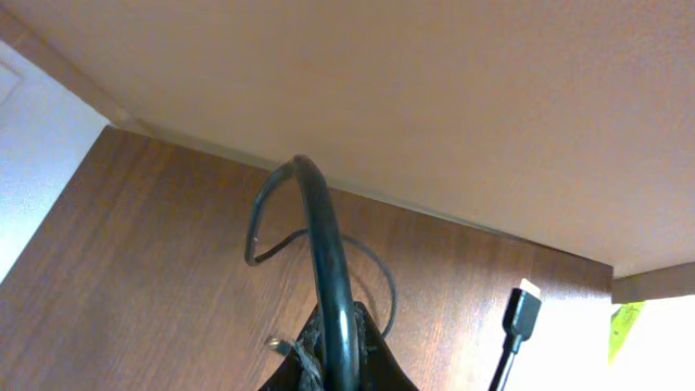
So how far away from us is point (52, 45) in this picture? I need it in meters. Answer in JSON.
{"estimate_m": 0.451}

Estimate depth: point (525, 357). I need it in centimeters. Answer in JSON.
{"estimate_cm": 41.3}

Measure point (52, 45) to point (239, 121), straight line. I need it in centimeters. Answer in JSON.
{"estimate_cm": 26.5}

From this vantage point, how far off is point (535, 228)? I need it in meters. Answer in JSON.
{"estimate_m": 0.423}

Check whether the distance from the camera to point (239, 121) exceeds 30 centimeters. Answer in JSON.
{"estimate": true}

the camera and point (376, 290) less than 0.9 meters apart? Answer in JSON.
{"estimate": true}

